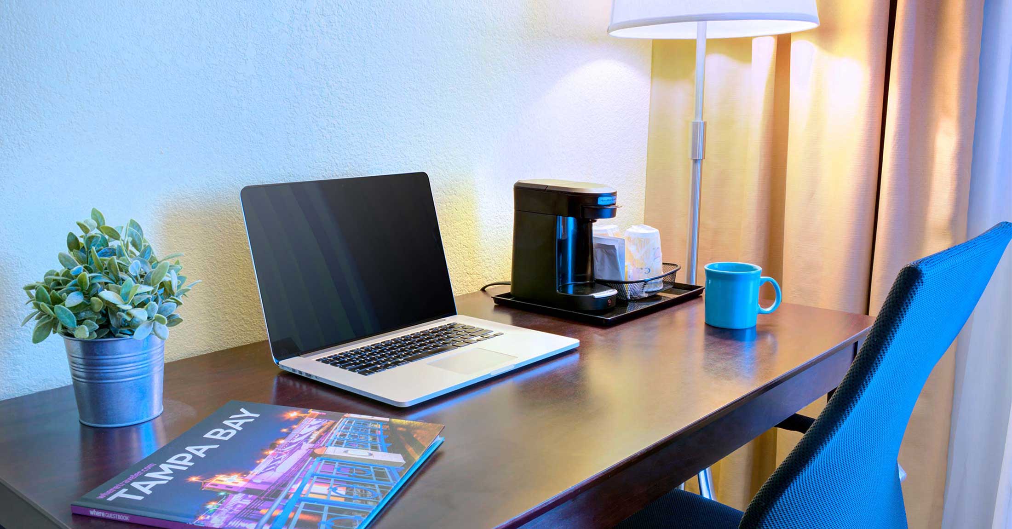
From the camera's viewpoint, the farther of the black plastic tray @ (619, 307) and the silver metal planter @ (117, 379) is the black plastic tray.
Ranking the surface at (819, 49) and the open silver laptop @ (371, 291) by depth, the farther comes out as the surface at (819, 49).
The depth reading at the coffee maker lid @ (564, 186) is 161 cm.
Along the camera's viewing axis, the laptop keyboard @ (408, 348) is 141 cm out.
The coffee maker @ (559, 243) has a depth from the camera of 162 cm.
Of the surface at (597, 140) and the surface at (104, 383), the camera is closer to the surface at (104, 383).
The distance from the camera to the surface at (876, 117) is 185 cm.
